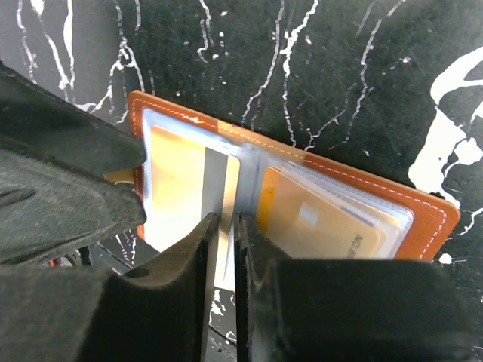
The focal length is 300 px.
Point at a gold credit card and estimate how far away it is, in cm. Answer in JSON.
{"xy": [309, 226], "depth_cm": 12.4}
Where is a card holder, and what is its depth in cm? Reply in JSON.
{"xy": [321, 207], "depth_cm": 11.9}
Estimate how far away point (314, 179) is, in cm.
11.8
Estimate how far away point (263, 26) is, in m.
0.111
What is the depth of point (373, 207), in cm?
10.9
